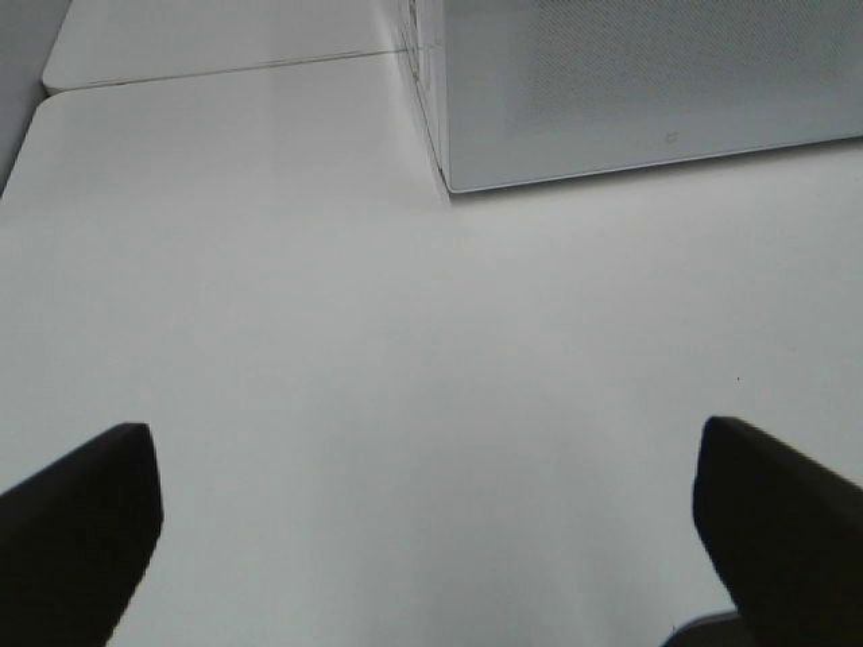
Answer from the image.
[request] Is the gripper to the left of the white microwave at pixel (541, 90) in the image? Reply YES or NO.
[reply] YES.
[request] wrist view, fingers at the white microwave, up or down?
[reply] up
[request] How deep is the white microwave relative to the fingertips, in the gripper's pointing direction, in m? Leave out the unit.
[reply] 0.358
